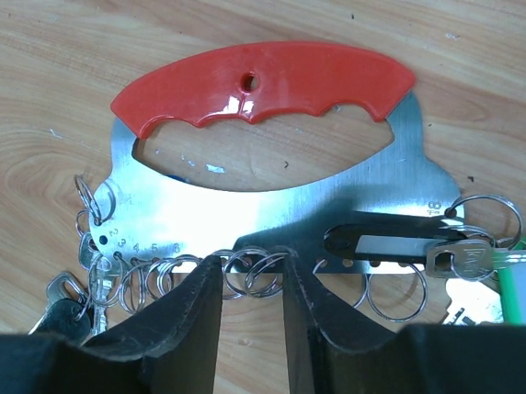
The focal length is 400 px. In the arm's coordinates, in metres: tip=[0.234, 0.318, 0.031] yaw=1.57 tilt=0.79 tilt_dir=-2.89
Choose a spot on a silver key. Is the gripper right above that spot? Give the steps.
Silver key: pixel (466, 259)
Spot straight below the gripper: (246, 258)
Offset right in the image ~ 0.080 m
Offset up in the image ~ 0.006 m
Image right, in the arm's axes = (cos(yaw), sin(yaw)) = (cos(1.57), sin(1.57)) = (0.001, 1.000)
Image up, in the arm's axes = (-sin(yaw), cos(yaw)) = (-1.000, 0.001)
Move = offset right * image right + offset up * image up = 0.080 * (0.001, 1.000) + 0.006 * (-1.000, 0.001) = (-0.006, 0.080) m
Goal = tip + move = (0.234, 0.318) + (-0.006, 0.080) = (0.228, 0.398) m
Distance to move = sqrt((-0.006)**2 + 0.080**2) = 0.080 m
Lined up (within 0.02 m)? 0.080 >= 0.02, so no
